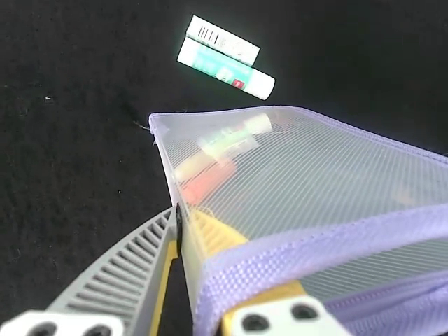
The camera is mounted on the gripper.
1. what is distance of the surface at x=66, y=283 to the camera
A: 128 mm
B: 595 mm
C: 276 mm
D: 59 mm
C
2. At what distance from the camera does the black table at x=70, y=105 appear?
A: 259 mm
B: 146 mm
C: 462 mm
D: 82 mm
A
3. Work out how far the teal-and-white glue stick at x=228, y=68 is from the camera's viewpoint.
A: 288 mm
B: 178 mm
A
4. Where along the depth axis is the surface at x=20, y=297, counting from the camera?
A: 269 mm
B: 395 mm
A
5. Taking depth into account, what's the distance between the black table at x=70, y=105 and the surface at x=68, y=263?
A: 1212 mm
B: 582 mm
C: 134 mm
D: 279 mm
C
